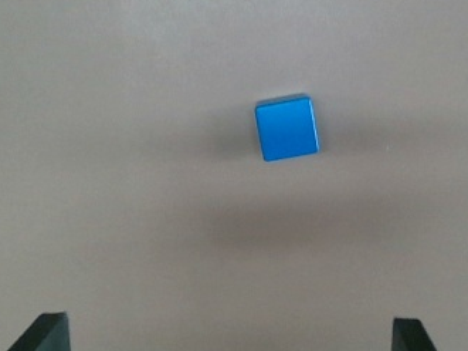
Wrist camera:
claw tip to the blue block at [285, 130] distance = 12.6 in
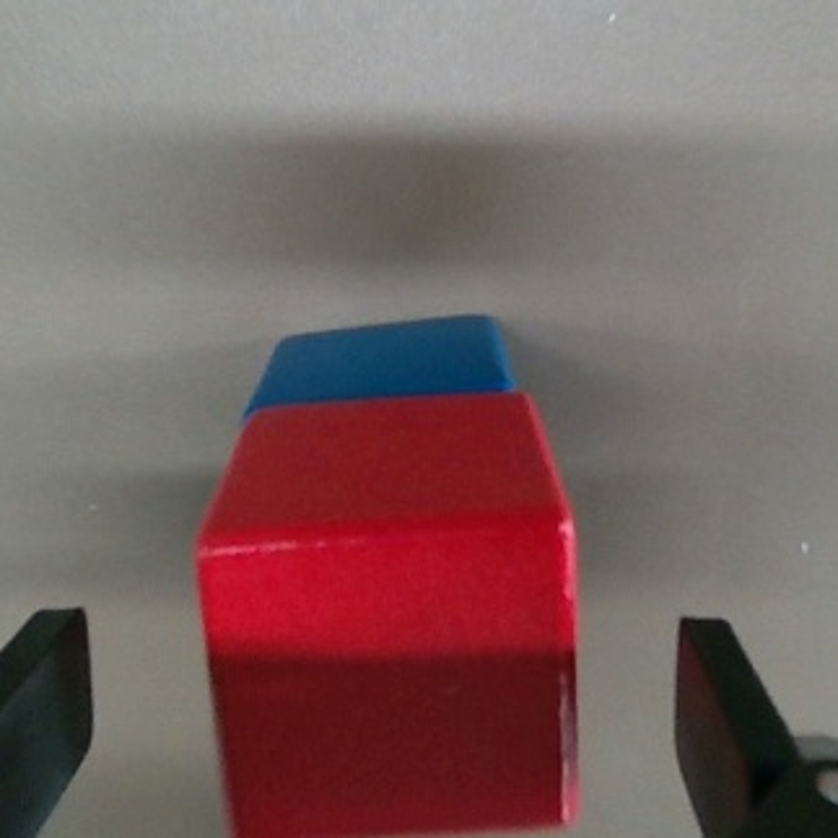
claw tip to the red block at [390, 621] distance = 1.5 in
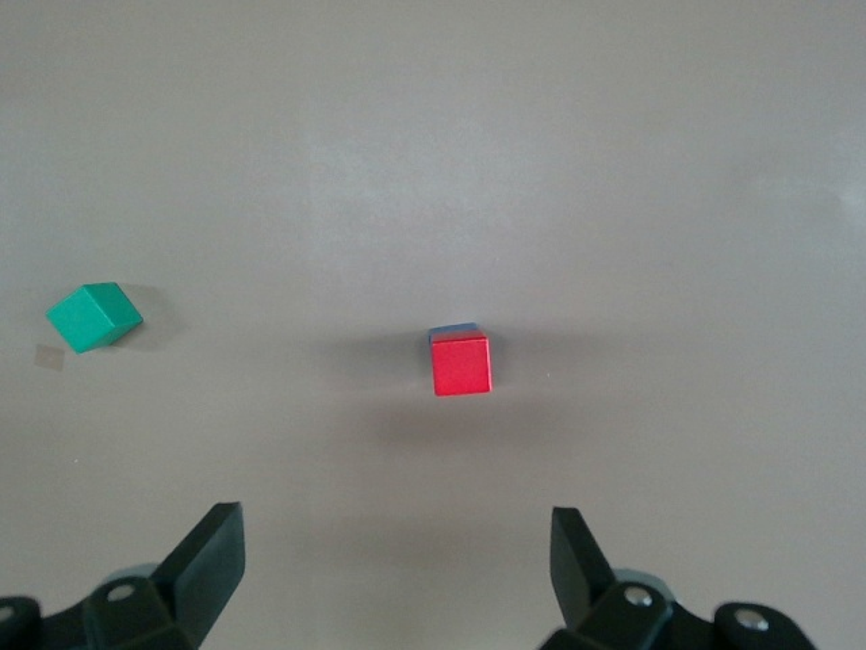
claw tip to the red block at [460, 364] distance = 11.5 in
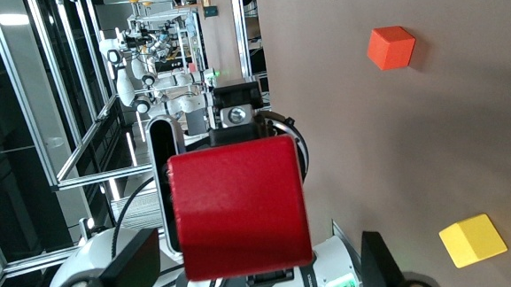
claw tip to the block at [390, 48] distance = 16.5 in
